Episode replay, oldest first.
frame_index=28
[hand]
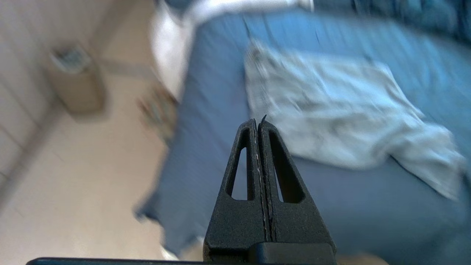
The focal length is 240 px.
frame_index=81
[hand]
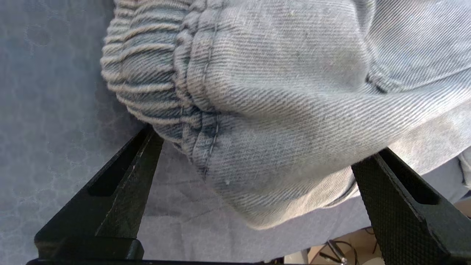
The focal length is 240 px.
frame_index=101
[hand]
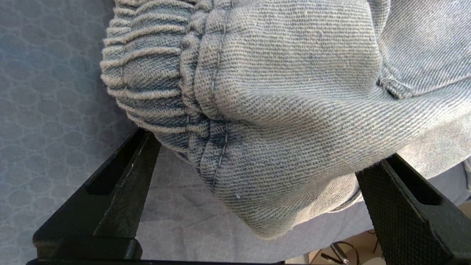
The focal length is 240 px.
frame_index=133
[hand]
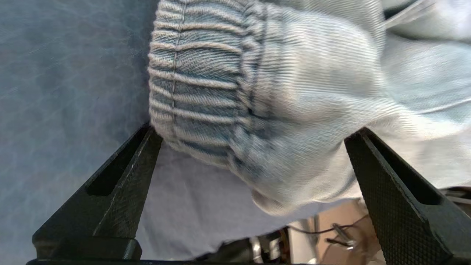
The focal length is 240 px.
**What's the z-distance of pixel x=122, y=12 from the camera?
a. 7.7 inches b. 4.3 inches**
b

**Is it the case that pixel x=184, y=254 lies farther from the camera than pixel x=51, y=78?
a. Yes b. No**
a

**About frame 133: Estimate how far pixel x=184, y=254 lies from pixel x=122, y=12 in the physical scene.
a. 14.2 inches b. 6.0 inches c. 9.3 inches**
b

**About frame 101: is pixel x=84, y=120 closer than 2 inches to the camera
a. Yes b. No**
b

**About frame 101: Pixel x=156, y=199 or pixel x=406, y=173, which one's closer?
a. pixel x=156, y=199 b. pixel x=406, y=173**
b

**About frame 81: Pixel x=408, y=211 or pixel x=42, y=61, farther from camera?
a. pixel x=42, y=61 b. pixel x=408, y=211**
a

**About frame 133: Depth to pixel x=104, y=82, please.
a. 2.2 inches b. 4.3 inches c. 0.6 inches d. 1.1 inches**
b

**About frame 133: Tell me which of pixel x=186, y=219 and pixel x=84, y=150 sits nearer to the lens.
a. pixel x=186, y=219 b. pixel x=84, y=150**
b

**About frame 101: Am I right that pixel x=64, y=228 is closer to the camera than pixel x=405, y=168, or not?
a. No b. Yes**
b

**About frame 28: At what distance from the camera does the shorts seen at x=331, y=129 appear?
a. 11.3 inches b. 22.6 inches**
b

